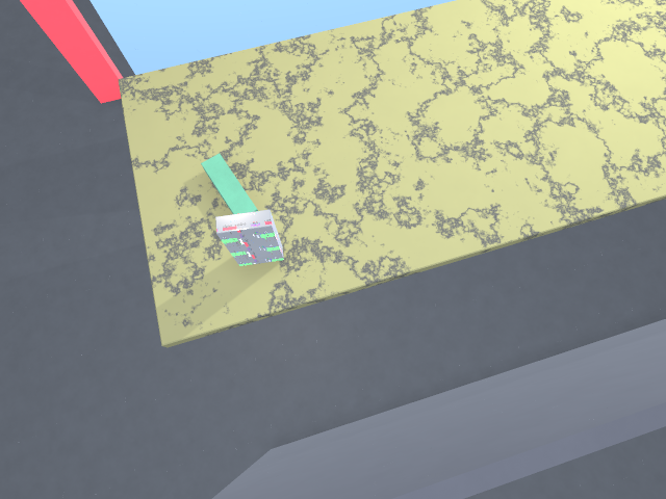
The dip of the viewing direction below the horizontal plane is 71 degrees.
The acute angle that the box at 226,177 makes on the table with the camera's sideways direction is 56 degrees.
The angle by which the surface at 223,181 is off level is 0 degrees.
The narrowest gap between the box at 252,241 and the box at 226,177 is 47 millimeters.
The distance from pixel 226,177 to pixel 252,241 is 187 millimeters.
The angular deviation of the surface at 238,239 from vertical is 0 degrees.
